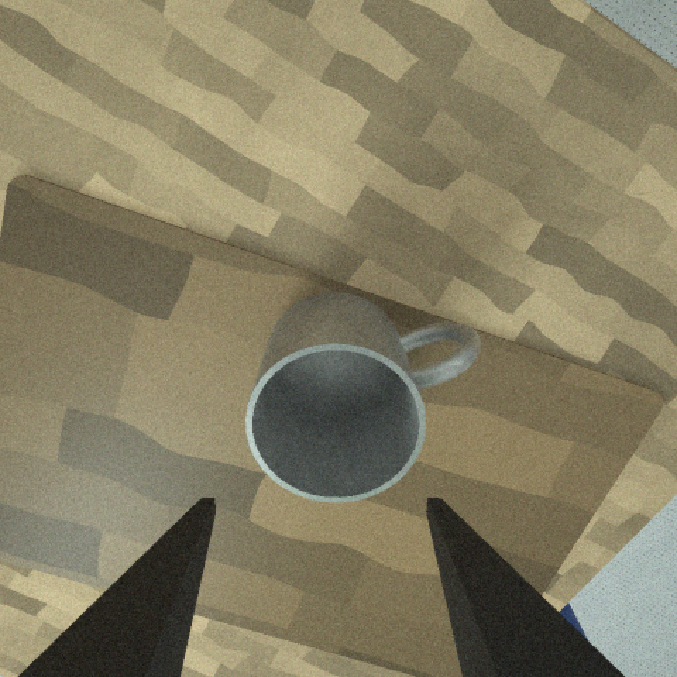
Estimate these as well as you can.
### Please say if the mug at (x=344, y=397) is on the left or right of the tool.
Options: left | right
right

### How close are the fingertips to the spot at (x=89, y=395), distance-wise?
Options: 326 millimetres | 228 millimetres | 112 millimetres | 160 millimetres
228 millimetres

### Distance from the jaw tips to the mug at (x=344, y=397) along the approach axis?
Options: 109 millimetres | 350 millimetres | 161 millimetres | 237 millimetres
161 millimetres

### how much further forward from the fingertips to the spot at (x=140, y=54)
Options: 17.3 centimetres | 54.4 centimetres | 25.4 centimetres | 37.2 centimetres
17.3 centimetres

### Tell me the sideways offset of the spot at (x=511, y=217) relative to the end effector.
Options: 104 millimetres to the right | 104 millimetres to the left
104 millimetres to the right

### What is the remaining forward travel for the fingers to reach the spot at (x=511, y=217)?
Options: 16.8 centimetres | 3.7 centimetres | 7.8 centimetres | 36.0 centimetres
16.8 centimetres

